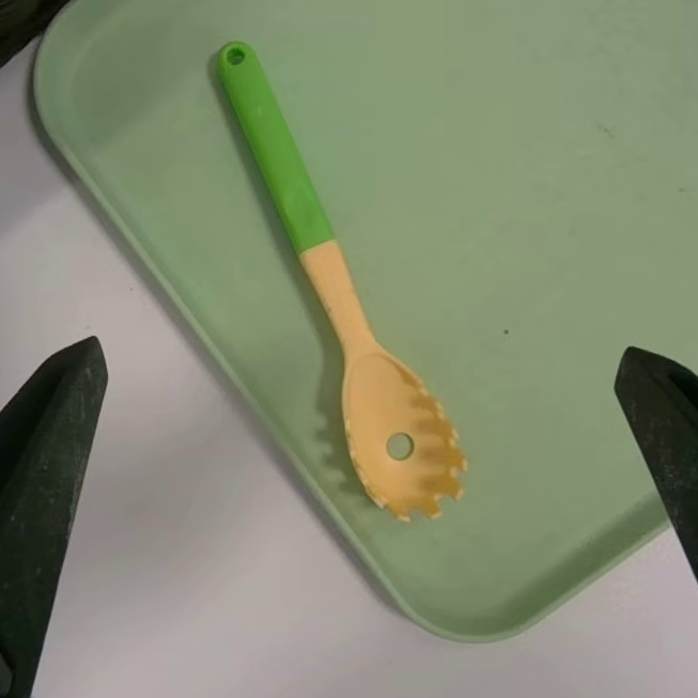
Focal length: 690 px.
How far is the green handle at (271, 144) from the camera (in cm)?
23.9
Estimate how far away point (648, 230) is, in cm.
24.4
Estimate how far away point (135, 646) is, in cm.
25.2
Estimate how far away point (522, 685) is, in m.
0.251
